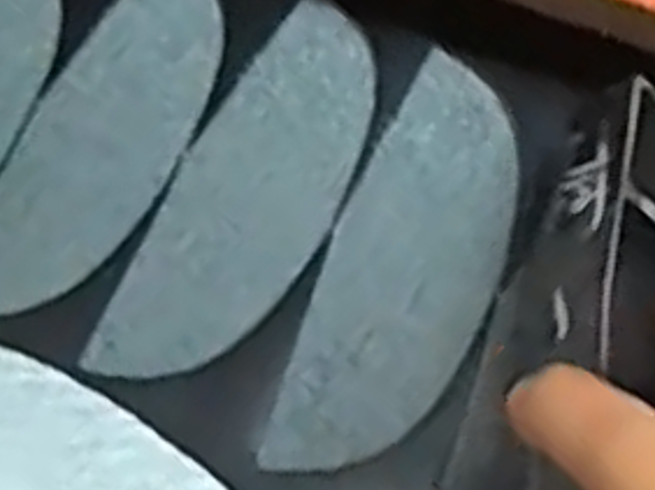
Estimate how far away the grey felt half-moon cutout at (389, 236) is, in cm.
50.9
